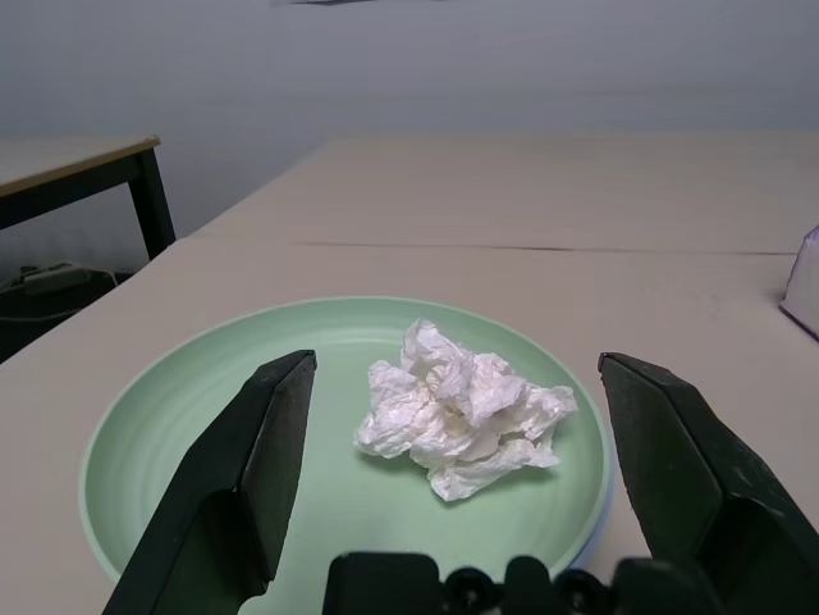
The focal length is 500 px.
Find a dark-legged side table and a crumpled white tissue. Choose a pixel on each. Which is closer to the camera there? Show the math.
Dark-legged side table: at (77, 167), depth ≈ 86.3 cm
Crumpled white tissue: at (461, 409), depth ≈ 18.2 cm
Comparison: 18.2 < 86.3
Closer to the camera: crumpled white tissue
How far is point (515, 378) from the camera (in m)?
0.20
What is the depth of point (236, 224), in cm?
52.2
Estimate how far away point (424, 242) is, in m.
0.45
